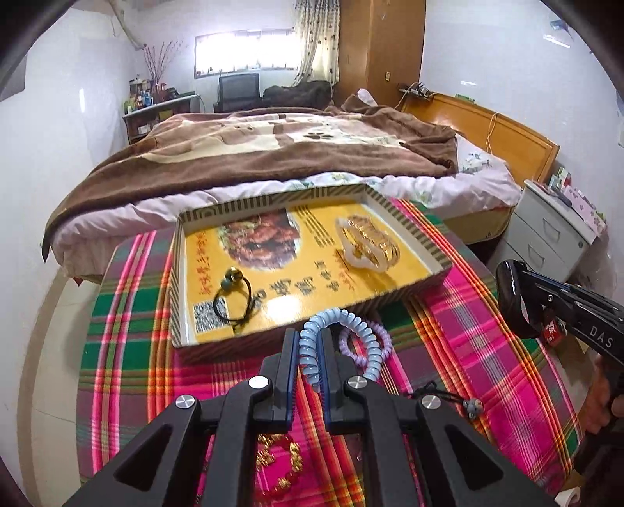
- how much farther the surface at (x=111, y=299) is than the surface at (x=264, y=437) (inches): 3.2
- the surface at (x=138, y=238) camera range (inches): 12.8
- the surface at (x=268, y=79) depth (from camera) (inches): 75.7
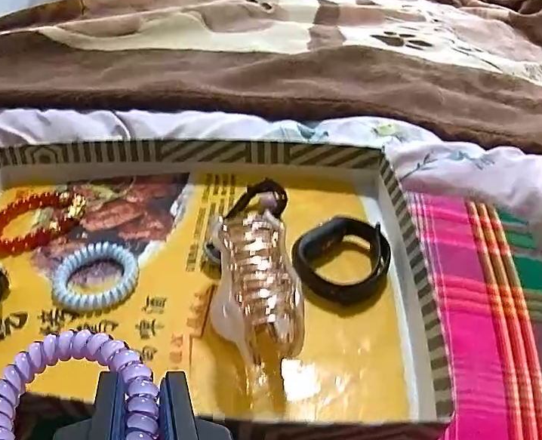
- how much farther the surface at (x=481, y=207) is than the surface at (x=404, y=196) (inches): 2.5
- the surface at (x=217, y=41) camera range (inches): 33.2
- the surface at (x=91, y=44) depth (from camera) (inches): 30.8
